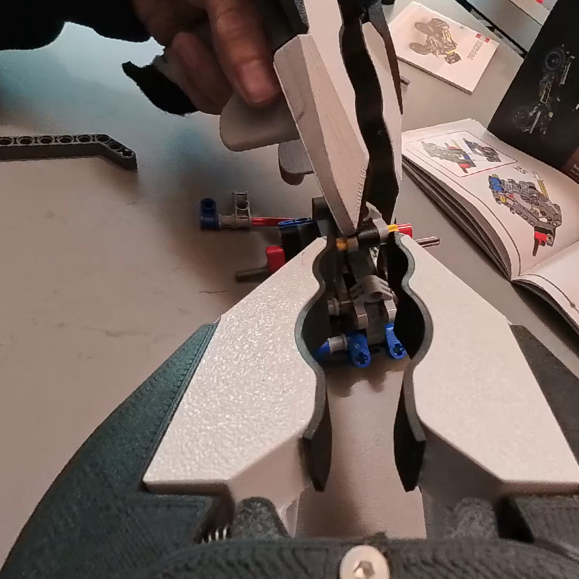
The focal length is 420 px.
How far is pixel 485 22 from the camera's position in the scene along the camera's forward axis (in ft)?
1.511

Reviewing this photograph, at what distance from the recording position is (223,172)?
24.7 cm

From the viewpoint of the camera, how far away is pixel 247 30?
0.155 meters

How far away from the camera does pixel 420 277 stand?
4.14 inches

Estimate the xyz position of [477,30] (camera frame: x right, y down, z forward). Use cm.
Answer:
(21.4, -29.2, 43.9)

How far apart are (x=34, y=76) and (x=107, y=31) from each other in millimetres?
67

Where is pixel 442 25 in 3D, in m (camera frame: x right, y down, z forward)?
(0.164, -0.278, 0.416)

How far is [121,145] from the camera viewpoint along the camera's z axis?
237 mm

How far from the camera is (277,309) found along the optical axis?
10.0 centimetres

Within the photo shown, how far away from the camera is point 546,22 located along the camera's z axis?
9.74 inches

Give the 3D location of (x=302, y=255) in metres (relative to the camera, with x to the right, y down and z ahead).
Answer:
(0.005, -0.010, 0.120)

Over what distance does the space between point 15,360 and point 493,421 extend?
0.554 feet

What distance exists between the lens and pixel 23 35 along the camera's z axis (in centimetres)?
23.4

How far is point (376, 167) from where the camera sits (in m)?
0.160
